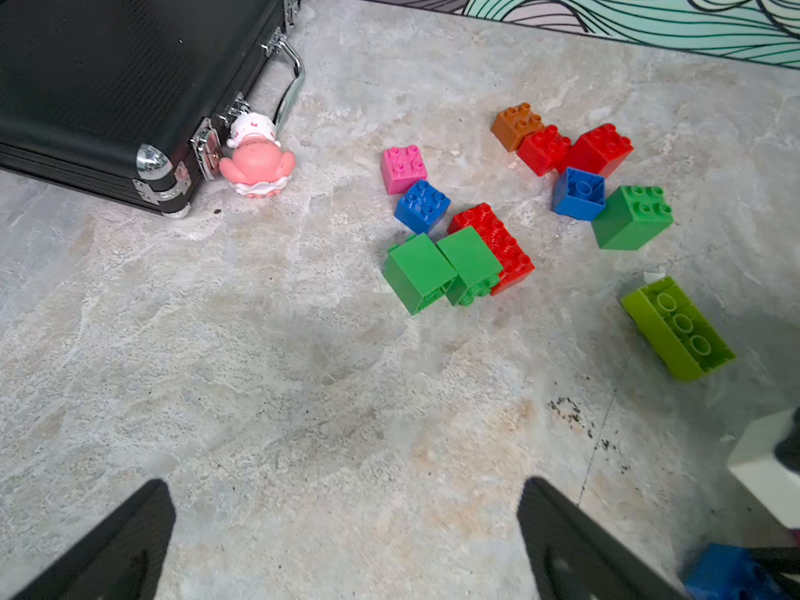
Of the two objects the lime brick at column 678, row 329 and the shut black case at column 85, row 60, the closer one to the fingertips is the lime brick.
To reach the shut black case at column 85, row 60, the blue brick at column 730, row 571 would have to move horizontally in the image, toward the left.
Sliding the blue brick at column 730, row 571 over to the shut black case at column 85, row 60 would move it in the image in this vertical direction: up.
